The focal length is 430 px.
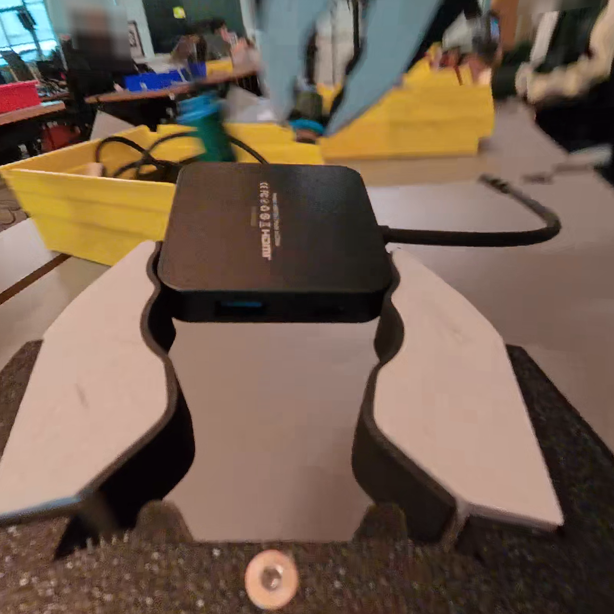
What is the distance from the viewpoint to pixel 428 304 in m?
0.10

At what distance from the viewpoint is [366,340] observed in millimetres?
301

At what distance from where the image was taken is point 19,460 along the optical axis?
6.4 cm

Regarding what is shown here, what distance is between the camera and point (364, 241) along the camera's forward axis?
0.391 feet

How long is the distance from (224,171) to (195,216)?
24 millimetres

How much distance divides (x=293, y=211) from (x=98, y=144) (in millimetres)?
511

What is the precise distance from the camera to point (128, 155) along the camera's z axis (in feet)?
1.83

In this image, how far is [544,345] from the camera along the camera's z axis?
0.28 meters

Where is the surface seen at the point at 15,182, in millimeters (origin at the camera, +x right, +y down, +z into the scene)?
(-314, -136, 428)

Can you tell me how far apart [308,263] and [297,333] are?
0.673 ft

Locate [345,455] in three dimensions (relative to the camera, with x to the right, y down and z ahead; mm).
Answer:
(18, 74, 225)

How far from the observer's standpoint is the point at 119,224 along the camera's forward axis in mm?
377

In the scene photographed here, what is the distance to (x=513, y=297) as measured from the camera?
330 millimetres

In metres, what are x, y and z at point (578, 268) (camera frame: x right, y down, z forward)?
(0.213, -0.034, 0.356)

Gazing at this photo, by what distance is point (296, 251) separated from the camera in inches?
4.50
